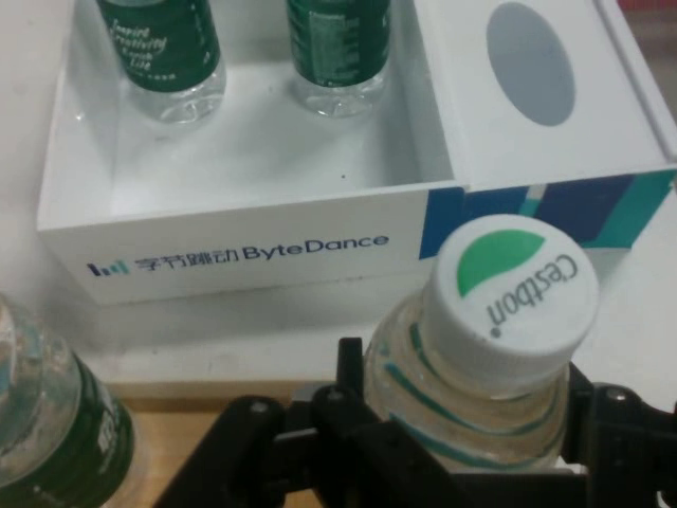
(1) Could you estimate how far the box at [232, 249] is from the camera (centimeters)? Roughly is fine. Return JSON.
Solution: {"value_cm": 31}
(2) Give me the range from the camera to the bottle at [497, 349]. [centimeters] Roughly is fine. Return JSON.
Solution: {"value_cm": 12}
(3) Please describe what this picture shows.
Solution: A black gripper is at a clear bottle with a white cap, in front of an open white box that holds two bottles with green labels, while another bottle stands at the left.
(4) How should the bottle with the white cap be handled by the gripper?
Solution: It should be held firmly but gently around its body, so that the clear plastic is not crushed.
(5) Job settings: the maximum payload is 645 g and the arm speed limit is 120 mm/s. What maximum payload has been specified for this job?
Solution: The specified maximum payload is 645 g.
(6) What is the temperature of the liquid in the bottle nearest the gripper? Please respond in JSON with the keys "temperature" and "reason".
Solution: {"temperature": null, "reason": "The temperature cannot be determined from a photograph."}
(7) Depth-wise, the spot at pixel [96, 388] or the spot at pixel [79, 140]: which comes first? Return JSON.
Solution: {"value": "spot at pixel [96, 388]"}
